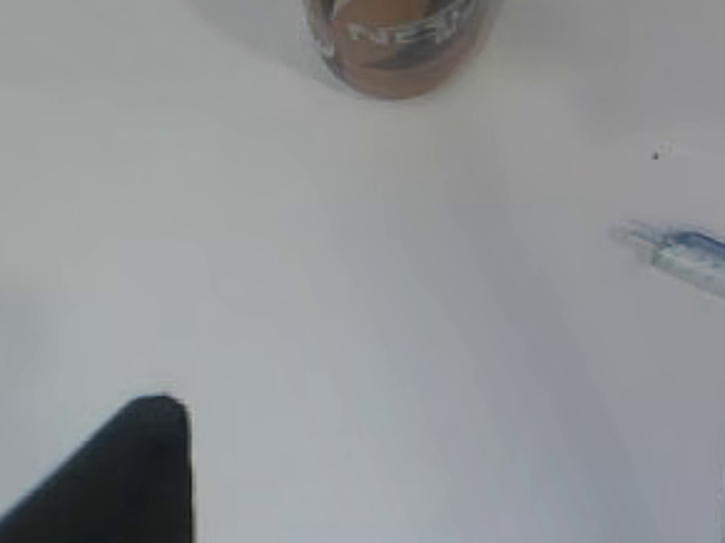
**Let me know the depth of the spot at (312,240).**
39.5 cm

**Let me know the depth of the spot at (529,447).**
37.7 cm

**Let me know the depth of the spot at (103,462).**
10.5 cm

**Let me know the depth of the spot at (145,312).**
39.5 cm

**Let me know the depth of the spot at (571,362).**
38.1 cm

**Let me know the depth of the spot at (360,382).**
38.5 cm

